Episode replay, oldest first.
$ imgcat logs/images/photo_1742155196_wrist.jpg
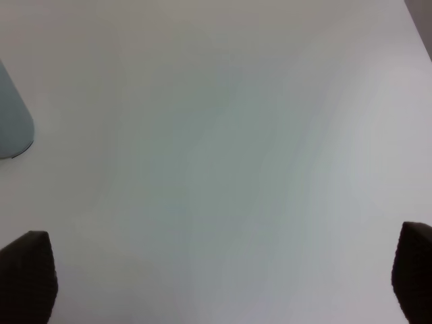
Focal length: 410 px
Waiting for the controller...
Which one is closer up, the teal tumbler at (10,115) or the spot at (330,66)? the teal tumbler at (10,115)
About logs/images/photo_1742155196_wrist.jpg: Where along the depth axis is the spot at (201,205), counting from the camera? 16.5 inches
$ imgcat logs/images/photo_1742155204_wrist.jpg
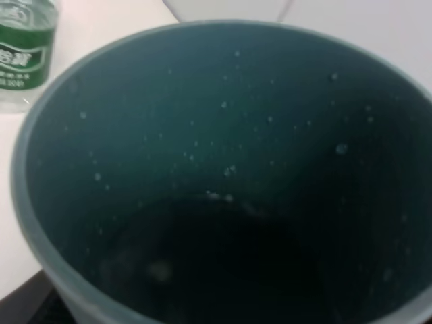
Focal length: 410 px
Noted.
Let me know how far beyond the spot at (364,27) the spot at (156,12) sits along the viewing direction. 7.2 inches
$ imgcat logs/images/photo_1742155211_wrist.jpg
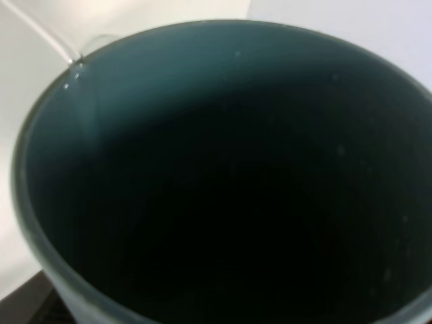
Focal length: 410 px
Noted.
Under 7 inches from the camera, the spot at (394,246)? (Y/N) Y
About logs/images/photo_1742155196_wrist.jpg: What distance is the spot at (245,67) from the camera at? 21.5 inches
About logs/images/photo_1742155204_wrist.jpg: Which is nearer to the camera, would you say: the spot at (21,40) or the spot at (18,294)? the spot at (18,294)
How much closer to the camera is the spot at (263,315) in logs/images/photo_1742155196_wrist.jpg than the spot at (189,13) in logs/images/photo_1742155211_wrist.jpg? 2.9 inches
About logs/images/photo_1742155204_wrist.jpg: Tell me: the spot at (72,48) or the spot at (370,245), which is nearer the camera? the spot at (370,245)
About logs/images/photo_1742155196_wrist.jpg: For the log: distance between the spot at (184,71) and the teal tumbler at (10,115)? 8.7 inches
